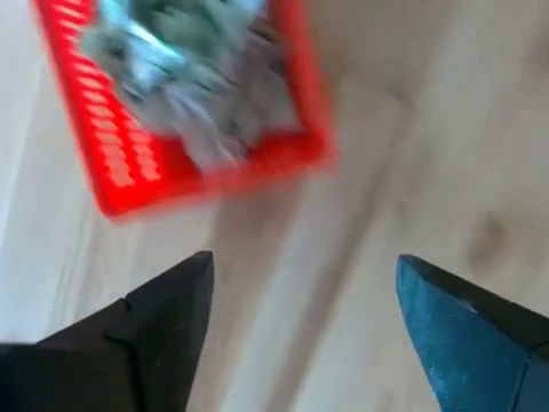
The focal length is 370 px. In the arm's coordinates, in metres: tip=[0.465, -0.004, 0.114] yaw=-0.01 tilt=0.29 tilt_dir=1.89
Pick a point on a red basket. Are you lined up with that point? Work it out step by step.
Red basket: at (143, 173)
Going straight down, the gripper lands at: (313, 228)
Offset right in the image ≈ -0.082 m
Offset up in the image ≈ 0.031 m
Image right, in the arm's axes = (cos(yaw), sin(yaw)) = (cos(-0.01), sin(-0.01)) = (1.000, -0.010)
Image up, in the arm's axes = (-sin(yaw), cos(yaw)) = (0.010, 1.000)
Move = offset right × image right + offset up × image up = -0.082 × (1.000, -0.010) + 0.031 × (0.010, 1.000) = (-0.082, 0.032) m
Goal = tip + move = (0.465, -0.004) + (-0.082, 0.032) = (0.383, 0.028) m
Distance to move = √((-0.082)² + 0.032²) = 0.088 m
Lined up (within 0.02 m)? 0.088 ≥ 0.02, so no
